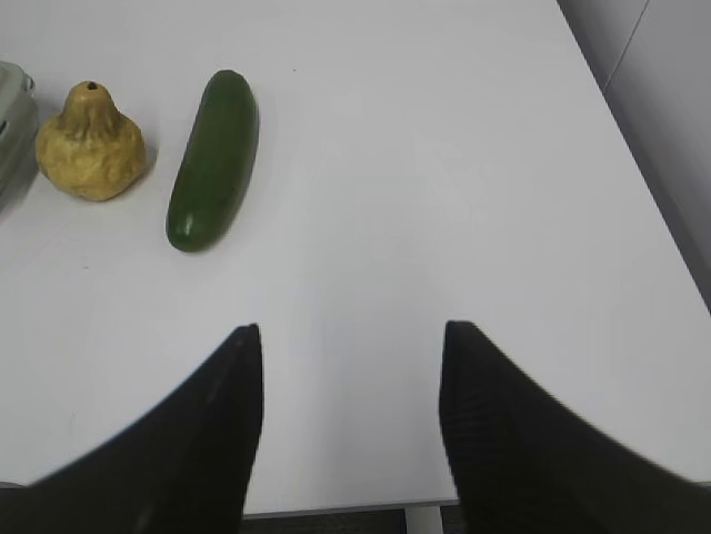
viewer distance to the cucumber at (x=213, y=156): 41 cm
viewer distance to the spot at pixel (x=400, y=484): 31 cm
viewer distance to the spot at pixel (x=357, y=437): 33 cm
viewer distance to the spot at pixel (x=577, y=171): 46 cm
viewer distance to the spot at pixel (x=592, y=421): 33 cm
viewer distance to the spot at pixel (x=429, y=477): 32 cm
